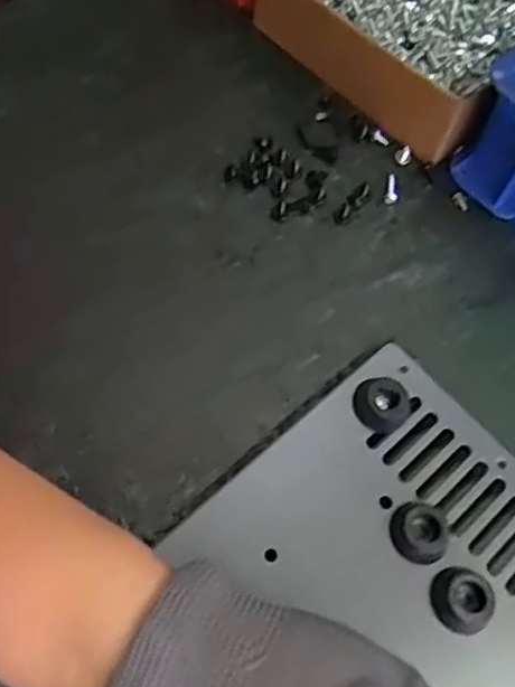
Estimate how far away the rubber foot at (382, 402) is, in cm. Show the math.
Endpoints: (352, 406), (412, 406)
Physical span ≈ 2.8 cm
Span in the image = 412 - 352 = 60 px
Focal length ≈ 710 px
Depth = focal length × physical span / span in the image = 710 × 2.8 / 60 = 33.1 cm
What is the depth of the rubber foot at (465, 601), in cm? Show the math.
Endpoints: (460, 567), (461, 635)
Physical span ≈ 2.7 cm
Span in the image = √((461 - 460)² + (635 - 567)²) = 68 px
Depth = focal length × physical span / span in the image = 710 × 2.7 / 68 = 28.2 cm
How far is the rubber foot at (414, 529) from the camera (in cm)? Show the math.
Endpoints: (418, 502), (418, 565)
Physical span ≈ 2.7 cm
Span in the image = 565 - 502 = 63 px
Depth = focal length × physical span / span in the image = 710 × 2.7 / 63 = 30.4 cm
